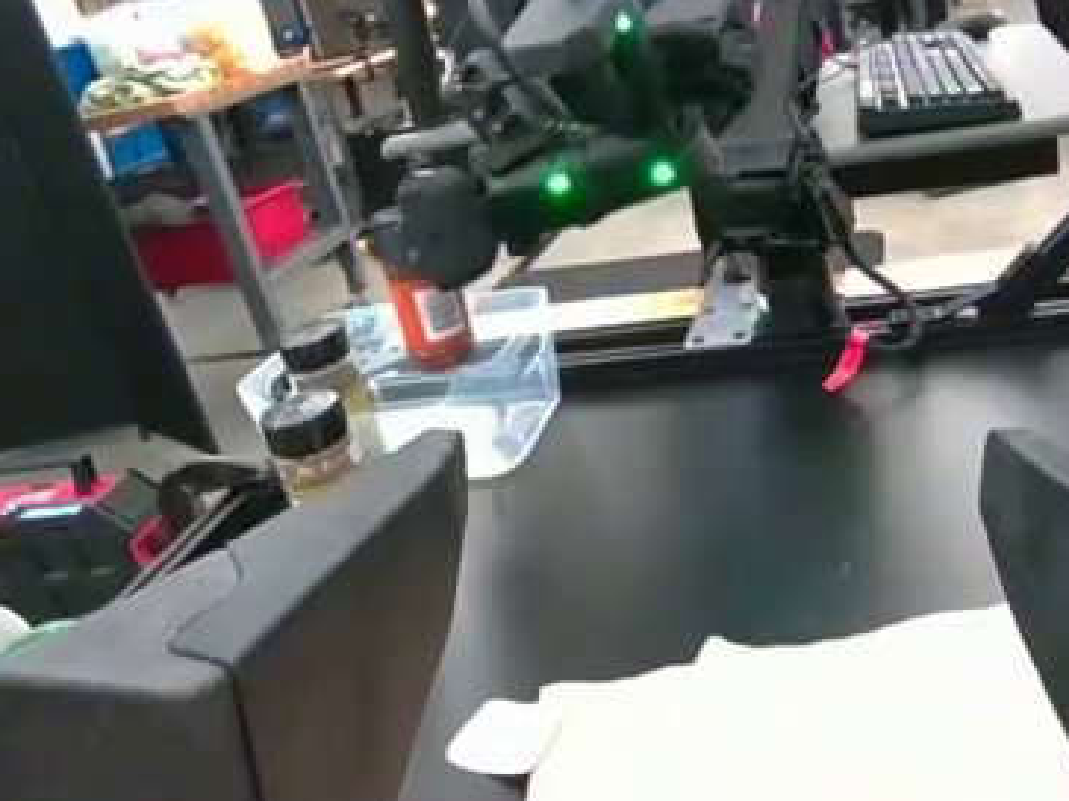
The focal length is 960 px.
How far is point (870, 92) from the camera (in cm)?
107.6
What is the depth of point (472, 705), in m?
0.434
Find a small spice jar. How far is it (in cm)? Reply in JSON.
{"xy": [301, 425], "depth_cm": 51.4}
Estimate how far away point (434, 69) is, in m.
1.138
